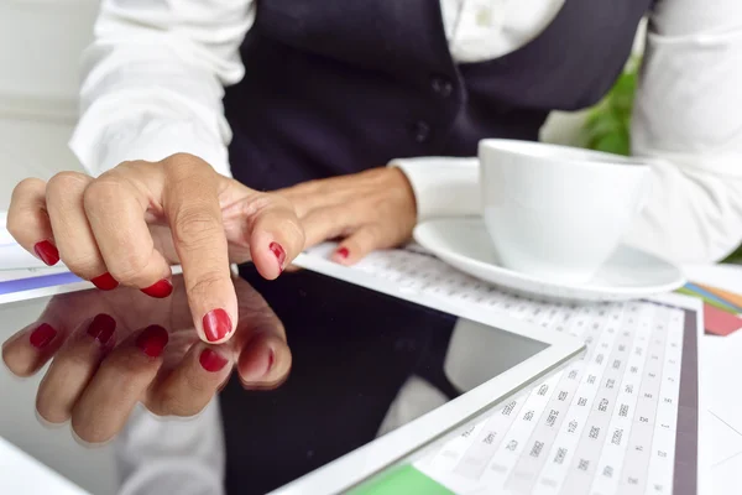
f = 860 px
What's the white coffee cup at 558,206's width, in m? Roughly is fine. Tell me briefly. Around 0.08 metres, I'd say.
